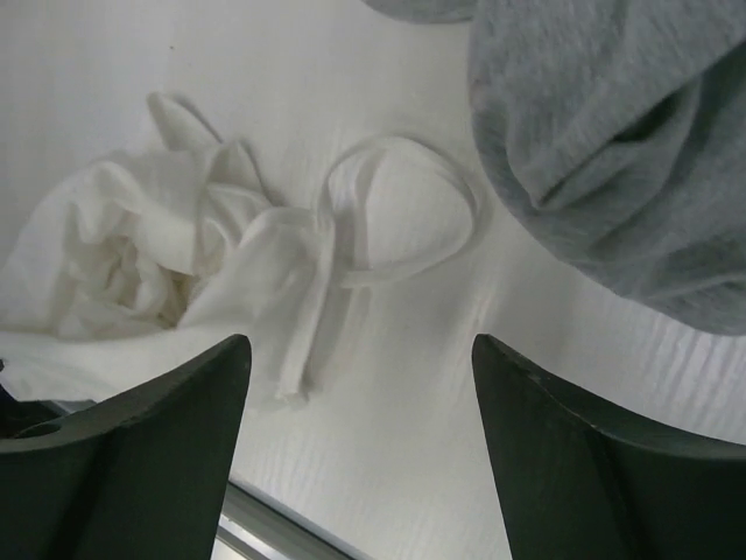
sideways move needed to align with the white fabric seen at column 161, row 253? Left by 9.5 centimetres
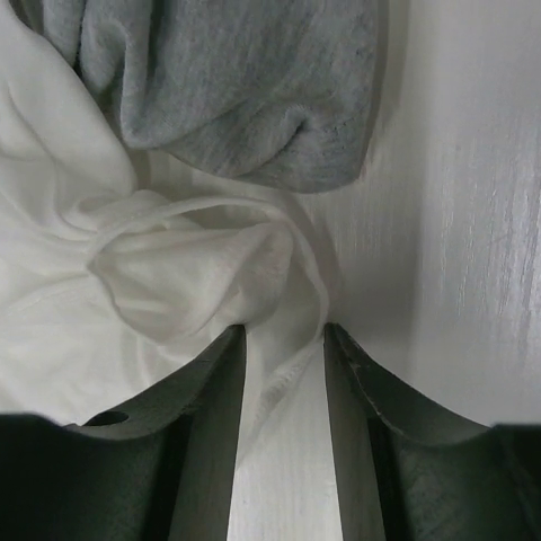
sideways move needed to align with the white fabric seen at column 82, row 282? Left by 6.5 centimetres
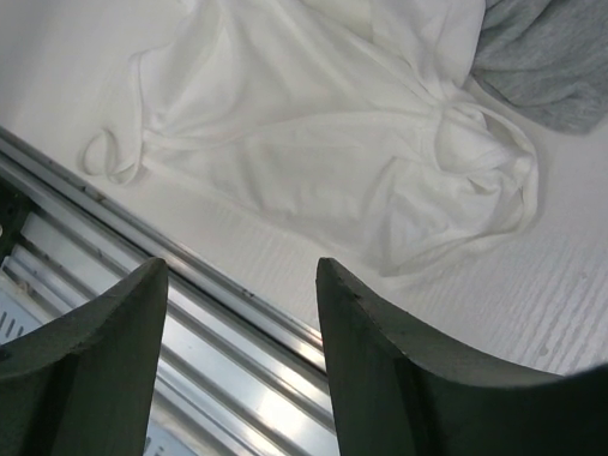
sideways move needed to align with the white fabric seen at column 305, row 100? Right by 3.8 centimetres
